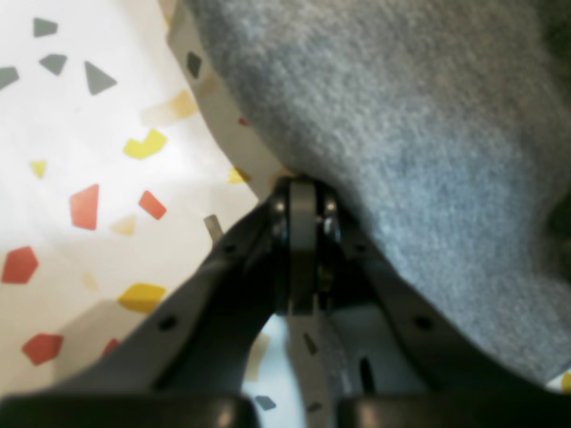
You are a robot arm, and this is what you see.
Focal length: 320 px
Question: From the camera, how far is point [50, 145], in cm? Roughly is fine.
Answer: 10 cm

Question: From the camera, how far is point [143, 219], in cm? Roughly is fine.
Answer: 10 cm

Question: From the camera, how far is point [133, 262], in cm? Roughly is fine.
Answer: 10 cm

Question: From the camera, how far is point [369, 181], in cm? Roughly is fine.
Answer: 9 cm

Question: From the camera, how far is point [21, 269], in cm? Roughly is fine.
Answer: 10 cm

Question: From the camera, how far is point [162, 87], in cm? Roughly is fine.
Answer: 10 cm

